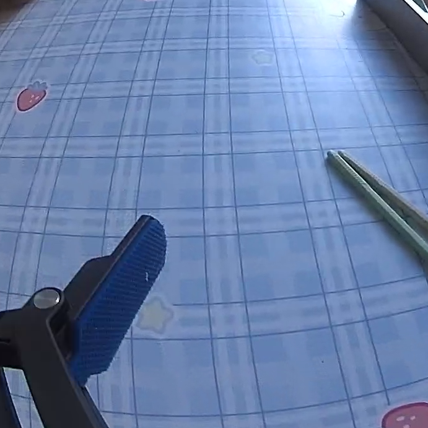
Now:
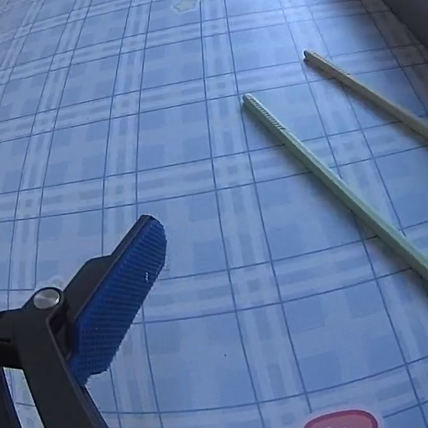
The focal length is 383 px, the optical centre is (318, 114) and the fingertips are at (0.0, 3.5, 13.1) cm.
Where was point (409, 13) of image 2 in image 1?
out of view
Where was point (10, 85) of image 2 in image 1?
[85, 102]
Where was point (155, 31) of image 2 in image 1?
[237, 78]
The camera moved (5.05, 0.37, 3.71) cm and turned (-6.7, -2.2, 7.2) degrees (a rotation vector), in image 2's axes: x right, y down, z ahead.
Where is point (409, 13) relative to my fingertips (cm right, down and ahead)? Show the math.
In image 1: out of view, so can't triangulate
Estimated depth ≈ 21.5 cm
Right of the camera ≈ 5.4 cm
Down from the camera ≈ -6.0 cm
From the fingertips = (right, down, depth) - fingertips = (5.4, -6.0, 21.5) - (0.0, 3.5, 13.1) = (5.4, -9.5, 8.4) cm
Between the fingers? no
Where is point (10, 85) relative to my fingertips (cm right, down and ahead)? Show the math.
In image 1: (85, 102)
Lens distortion: too large to triangulate
Estimated depth ≈ 18.5 cm
Right of the camera ≈ -19.7 cm
Down from the camera ≈ -1.8 cm
From the fingertips = (right, down, depth) - fingertips = (-19.7, -1.8, 18.5) - (0.0, 3.5, 13.1) = (-19.7, -5.3, 5.4) cm
Between the fingers? no
